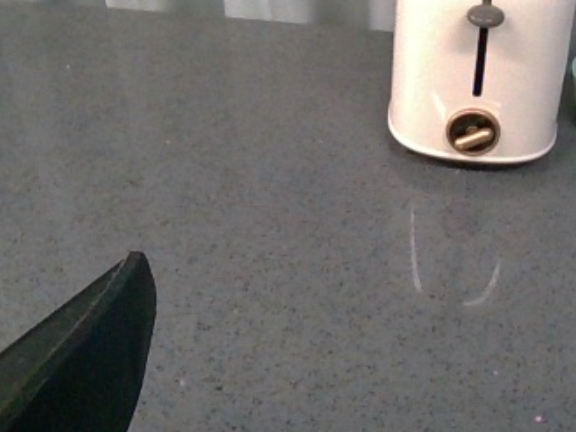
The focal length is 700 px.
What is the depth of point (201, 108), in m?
0.634
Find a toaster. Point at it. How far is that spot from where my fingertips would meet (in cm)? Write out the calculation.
Where the fingertips would meet: at (426, 282), depth ≈ 10.2 cm
Toaster: at (483, 14), depth ≈ 44.8 cm
Ahead = object depth - fingertip depth = 44.8 - 10.2 = 34.6 cm
Right of the fingertips ≈ 6.7 cm
Down from the fingertips ≈ -9.8 cm
Total distance = √(ahead² + right² + down²) = √(34.6² + 6.7² + (-9.8)²) = 36.6 cm
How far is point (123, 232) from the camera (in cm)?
48.3
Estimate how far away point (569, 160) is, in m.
0.566
